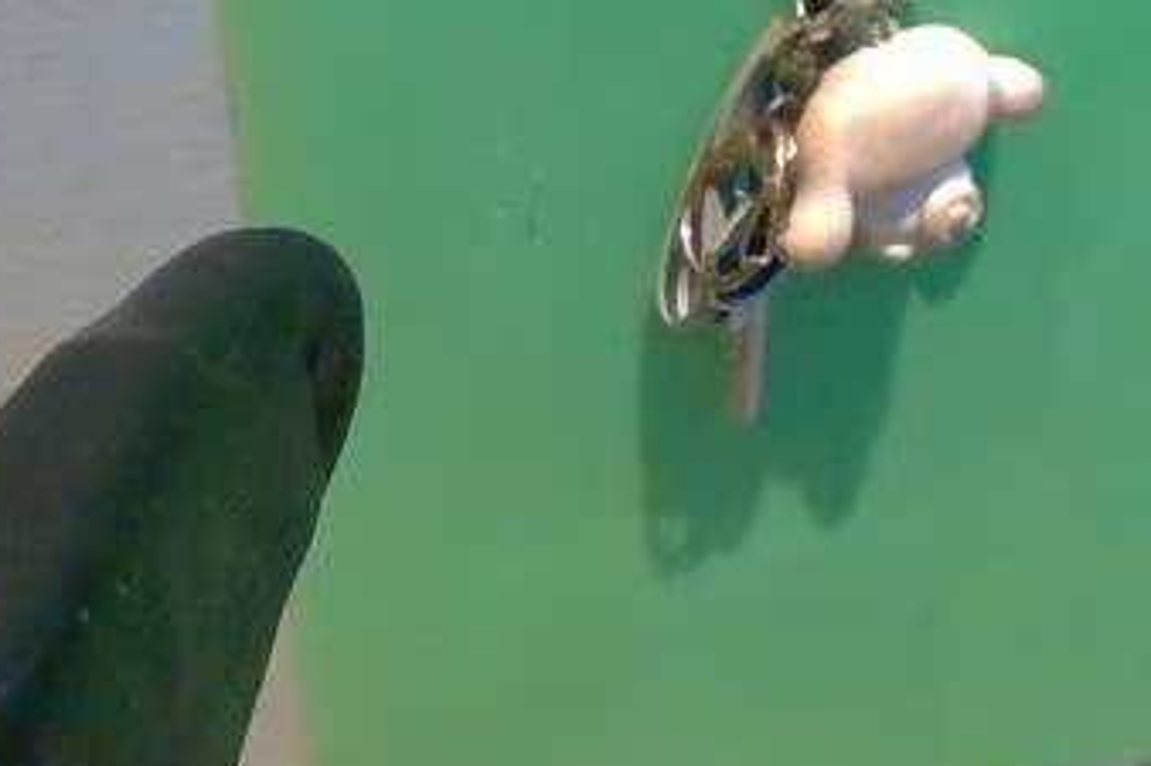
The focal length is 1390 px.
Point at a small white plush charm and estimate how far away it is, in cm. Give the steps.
Position in the image: (900, 107)
Opposite edges: (844, 258), (961, 31)
Size in pixels = √((961 - 844)² + (258 - 31)²) = 255 px
Actual size ≈ 3.8 cm
Distance = focal length × actual size / size in pixels = 1390 × 3.8 / 255 = 20.7 cm
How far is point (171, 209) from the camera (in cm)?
21.3
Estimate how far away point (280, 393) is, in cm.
8.5
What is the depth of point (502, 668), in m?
0.287
